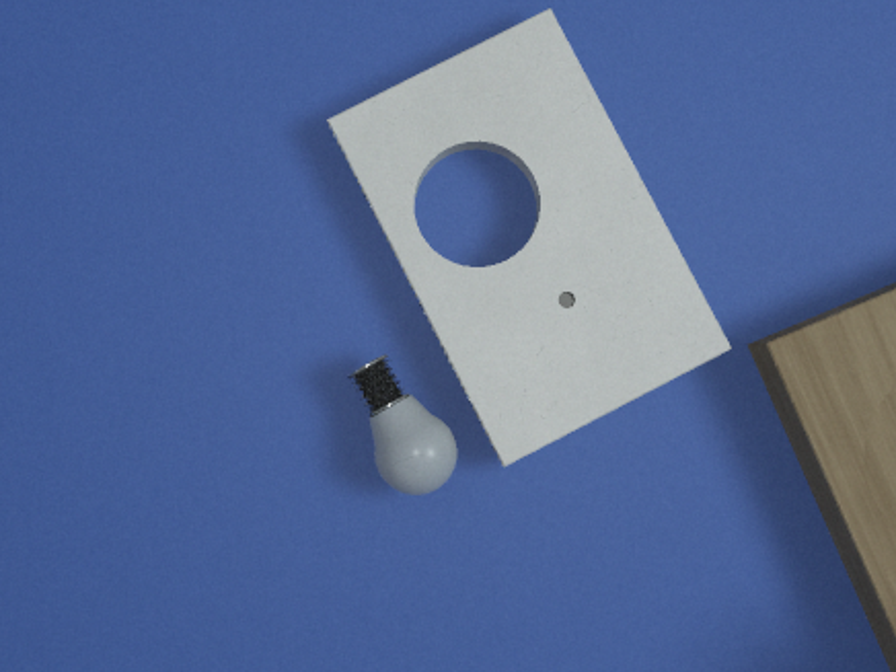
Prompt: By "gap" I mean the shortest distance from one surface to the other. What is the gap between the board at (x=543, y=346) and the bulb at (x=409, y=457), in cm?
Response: 0.9

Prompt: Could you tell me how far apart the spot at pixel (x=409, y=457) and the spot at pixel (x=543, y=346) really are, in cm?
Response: 5.0

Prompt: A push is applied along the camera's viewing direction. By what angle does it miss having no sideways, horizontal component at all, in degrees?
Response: 2

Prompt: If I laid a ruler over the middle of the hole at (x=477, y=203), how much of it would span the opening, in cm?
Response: 3.7

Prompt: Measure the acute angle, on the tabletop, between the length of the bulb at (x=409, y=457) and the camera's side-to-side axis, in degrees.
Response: 61

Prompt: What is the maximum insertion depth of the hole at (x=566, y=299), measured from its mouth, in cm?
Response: 0.7

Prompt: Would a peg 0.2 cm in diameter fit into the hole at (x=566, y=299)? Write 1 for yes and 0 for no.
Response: 1

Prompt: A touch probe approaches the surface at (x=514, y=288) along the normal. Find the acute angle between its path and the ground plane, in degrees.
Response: 90

